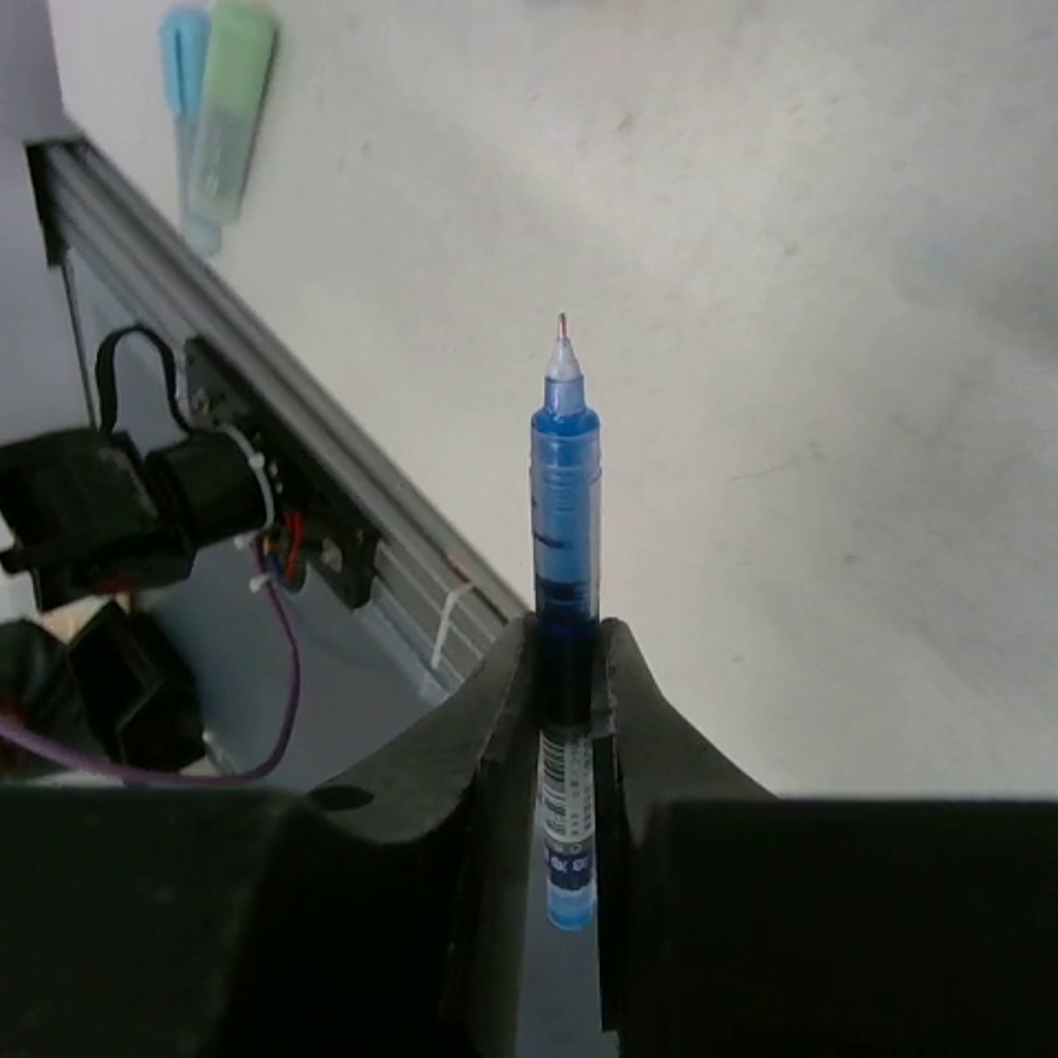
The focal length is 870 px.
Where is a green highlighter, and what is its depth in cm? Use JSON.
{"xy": [234, 109], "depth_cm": 38.2}
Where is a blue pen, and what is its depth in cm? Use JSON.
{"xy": [567, 424], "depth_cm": 11.3}
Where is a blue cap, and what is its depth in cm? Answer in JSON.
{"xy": [184, 31], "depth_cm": 38.7}
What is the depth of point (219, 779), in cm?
83.8
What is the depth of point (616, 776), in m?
0.083
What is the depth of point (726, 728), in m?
0.323
